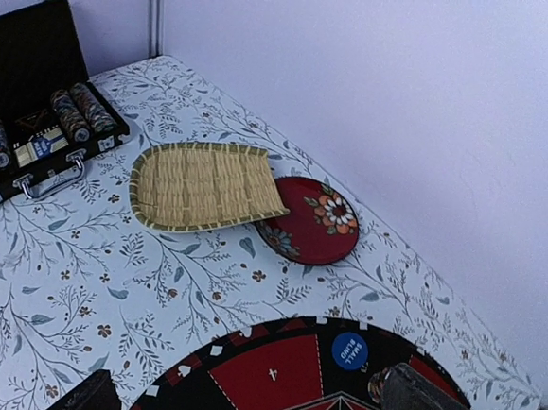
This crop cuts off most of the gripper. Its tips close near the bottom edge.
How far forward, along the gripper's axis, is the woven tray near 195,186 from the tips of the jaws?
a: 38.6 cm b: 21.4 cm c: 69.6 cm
a
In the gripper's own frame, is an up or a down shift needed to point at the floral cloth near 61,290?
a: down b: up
a
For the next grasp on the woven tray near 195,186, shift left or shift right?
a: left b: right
a
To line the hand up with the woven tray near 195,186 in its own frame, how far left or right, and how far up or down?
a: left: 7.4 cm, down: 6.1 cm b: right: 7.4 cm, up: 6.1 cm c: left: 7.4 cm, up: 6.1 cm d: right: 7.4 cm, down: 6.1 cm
a
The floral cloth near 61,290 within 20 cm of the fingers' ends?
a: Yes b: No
b
